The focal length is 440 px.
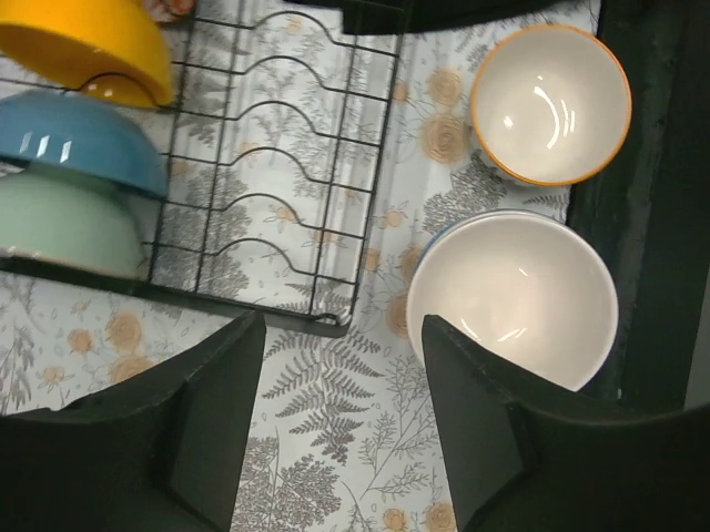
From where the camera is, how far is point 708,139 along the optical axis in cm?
35.0

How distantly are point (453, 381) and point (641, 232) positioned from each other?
13.12 inches

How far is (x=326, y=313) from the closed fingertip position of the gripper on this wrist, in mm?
208

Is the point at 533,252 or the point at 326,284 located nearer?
the point at 533,252

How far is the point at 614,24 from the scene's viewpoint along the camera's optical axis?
1.157 feet

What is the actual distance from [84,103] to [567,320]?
0.327 m

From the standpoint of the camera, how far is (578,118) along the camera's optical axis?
33.3cm

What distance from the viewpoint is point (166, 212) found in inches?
14.07

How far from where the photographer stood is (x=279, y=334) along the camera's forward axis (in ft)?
1.178

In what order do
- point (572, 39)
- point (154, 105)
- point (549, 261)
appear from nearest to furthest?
point (549, 261) < point (572, 39) < point (154, 105)

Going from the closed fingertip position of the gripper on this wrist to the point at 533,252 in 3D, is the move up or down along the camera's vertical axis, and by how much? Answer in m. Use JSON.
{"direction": "up", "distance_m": 0.029}

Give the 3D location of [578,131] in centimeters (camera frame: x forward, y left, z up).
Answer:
(33.1, -17.9, 10.7)

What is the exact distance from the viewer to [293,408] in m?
0.360

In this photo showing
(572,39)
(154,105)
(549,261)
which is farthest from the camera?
(154,105)

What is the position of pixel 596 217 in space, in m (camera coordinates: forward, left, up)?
(0.355, -0.206, 0.043)

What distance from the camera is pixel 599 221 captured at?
35.5 cm

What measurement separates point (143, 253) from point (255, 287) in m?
0.097

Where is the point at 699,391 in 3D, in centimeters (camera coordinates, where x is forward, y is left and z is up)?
(35.6, -29.2, -10.1)

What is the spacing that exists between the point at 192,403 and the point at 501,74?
337mm

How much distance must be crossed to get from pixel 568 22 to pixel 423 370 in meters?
0.308

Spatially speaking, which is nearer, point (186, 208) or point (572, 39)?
point (572, 39)

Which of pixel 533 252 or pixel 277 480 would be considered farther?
pixel 277 480

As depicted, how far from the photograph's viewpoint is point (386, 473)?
0.360 m

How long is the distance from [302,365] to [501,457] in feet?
0.971

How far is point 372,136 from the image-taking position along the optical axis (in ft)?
1.163

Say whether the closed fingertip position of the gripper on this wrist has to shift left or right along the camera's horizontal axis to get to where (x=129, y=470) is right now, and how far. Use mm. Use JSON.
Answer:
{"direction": "left", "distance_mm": 28}

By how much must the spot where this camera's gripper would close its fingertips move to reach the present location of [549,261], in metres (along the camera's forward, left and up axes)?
(0.122, -0.129, 0.024)
